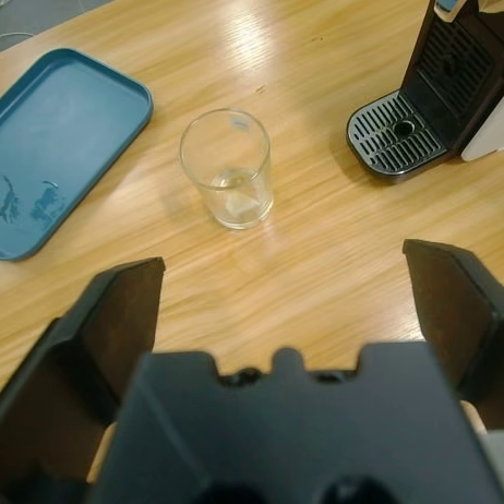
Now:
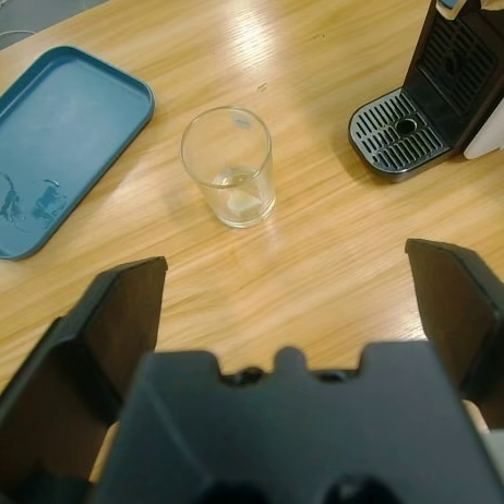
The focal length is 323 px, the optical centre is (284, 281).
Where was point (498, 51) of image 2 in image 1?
[494, 54]
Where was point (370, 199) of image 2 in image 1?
[368, 200]
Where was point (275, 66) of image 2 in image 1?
[274, 68]
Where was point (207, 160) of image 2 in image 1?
[206, 162]
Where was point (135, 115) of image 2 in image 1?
[134, 117]
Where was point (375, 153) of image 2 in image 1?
[373, 154]
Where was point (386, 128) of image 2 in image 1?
[384, 130]
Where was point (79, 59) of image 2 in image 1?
[78, 61]
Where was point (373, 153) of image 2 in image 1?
[371, 154]
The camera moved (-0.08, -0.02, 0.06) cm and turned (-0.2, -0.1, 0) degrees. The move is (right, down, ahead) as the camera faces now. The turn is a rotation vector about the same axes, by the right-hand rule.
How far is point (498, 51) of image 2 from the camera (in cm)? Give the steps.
Match in image 1: (494, 54)
Lens distortion: small
With the camera's turn undone = (494, 54) rotated by (0.2, 0.1, 0) degrees = (495, 52)
Parallax in x = 495 - 498 = -3 px, too small to triangulate
Depth ≈ 21.8 cm
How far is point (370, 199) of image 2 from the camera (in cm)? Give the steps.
Match in image 1: (368, 200)
Lens distortion: small
With the camera's turn undone = (368, 200) rotated by (0.2, 0.1, 0) degrees = (369, 199)
Parallax in x = 369 - 370 = -1 px, too small to triangulate
Depth ≈ 32.5 cm
